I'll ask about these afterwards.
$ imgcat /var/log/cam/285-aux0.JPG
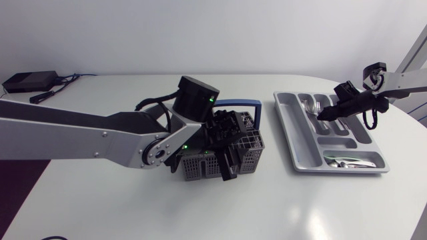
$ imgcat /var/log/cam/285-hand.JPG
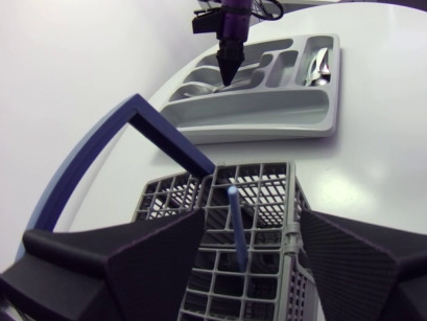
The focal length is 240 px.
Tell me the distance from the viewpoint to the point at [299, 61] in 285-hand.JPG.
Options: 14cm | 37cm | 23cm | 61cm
37cm
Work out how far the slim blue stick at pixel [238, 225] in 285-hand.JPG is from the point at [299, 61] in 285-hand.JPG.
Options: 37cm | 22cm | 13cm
37cm
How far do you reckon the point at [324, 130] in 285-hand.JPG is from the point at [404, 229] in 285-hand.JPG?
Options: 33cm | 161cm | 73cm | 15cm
15cm
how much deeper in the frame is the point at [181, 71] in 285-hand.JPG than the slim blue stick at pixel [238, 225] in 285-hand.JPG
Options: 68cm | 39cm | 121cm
68cm
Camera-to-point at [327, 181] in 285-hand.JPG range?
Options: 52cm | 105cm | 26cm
26cm
